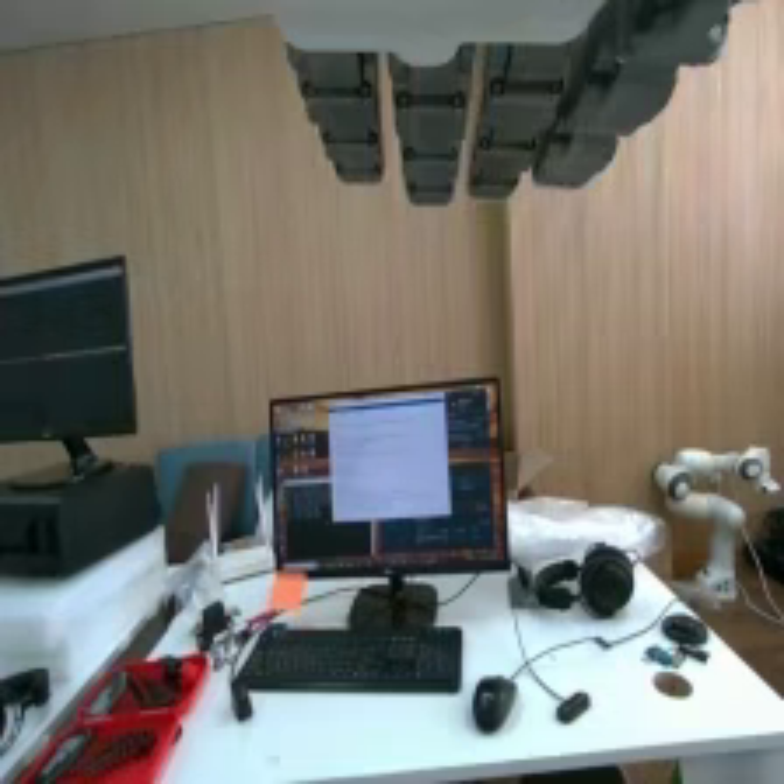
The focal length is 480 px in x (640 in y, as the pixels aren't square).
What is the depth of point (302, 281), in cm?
273.6
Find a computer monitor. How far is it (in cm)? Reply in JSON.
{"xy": [379, 484], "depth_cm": 109.6}
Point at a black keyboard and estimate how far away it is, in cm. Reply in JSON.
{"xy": [281, 659], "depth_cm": 97.1}
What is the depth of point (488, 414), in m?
1.065
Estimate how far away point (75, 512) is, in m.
1.080
